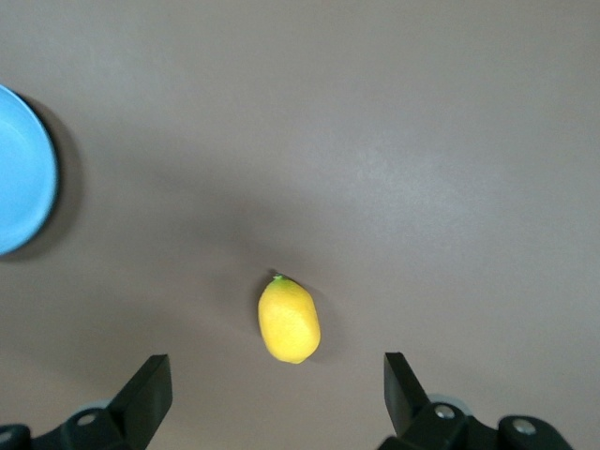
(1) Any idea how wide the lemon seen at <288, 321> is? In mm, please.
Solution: 58 mm.
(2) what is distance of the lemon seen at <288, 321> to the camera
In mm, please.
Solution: 356 mm.
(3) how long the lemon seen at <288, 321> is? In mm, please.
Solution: 92 mm.
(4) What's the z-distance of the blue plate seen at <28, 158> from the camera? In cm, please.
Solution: 39.6 cm.
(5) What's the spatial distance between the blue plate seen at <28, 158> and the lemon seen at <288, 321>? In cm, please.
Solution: 33.6 cm.
